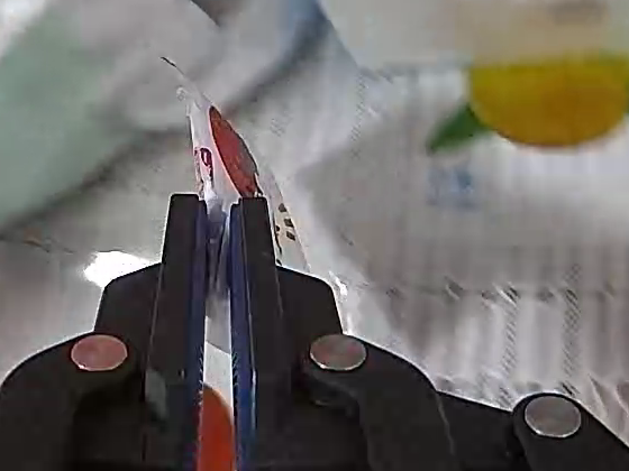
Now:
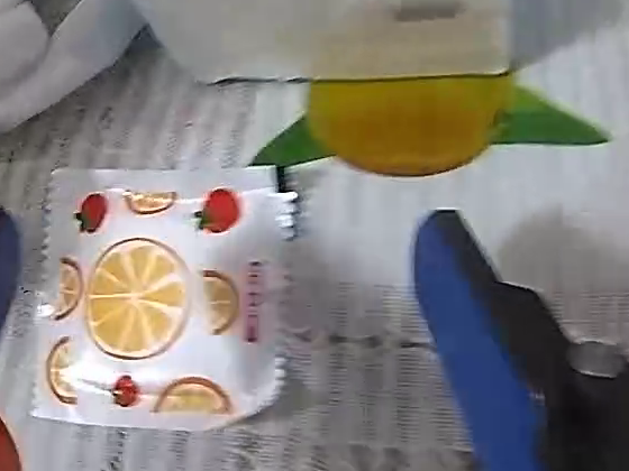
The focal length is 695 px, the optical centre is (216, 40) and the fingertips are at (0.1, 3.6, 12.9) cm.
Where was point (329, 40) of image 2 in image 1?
[484, 30]
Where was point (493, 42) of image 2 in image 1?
[624, 28]
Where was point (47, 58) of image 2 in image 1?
[225, 54]
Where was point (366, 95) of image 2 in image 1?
[519, 79]
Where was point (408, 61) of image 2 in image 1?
[551, 46]
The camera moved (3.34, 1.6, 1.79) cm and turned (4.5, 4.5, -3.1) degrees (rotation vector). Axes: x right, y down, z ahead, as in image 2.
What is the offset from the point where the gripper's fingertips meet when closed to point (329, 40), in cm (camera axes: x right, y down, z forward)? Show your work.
Same point in image 1: (484, 30)
Lens distortion: too large to triangulate
Depth by eye: about 16.7 cm
Right of the camera = (x - centre x) * depth / focal length = (329 - 216) * 16.7 / 695 = 2.7 cm
Down from the camera = (y - centre y) * depth / focal length = (40 - 40) * 16.7 / 695 = 0.0 cm
From the fingertips = (right, down, depth) - fingertips = (2.7, 0.0, 16.7) - (0.1, 3.6, 12.9) = (2.6, -3.6, 3.8) cm
Between the fingers? no
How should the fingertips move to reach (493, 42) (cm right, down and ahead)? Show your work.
Same point in image 1: (624, 28)
Lens distortion: too large to triangulate
Depth by eye: about 15.7 cm
Right of the camera: about 6.6 cm
Down from the camera: about 0.0 cm
From the fingertips = (right, down, depth) - fingertips = (6.6, 0.0, 15.7) - (0.1, 3.6, 12.9) = (6.5, -3.6, 2.8) cm
Between the fingers? no
